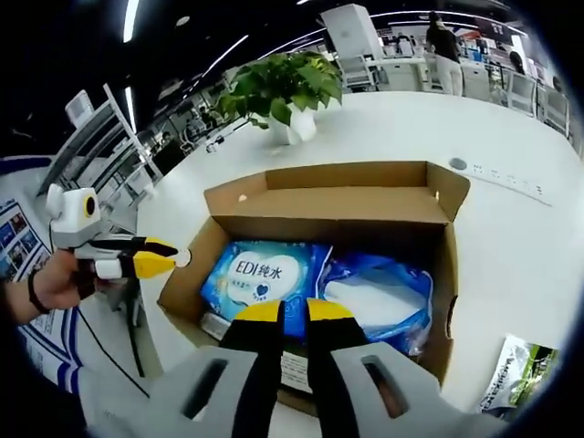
deeper object, pixel (179, 191) vs pixel (153, 292): Pixel (179, 191).
pixel (171, 88) / pixel (179, 191) distance: 600.2 cm.
pixel (276, 290) observed depth: 19.3 cm.
pixel (192, 178) depth from viewpoint: 79.0 cm.
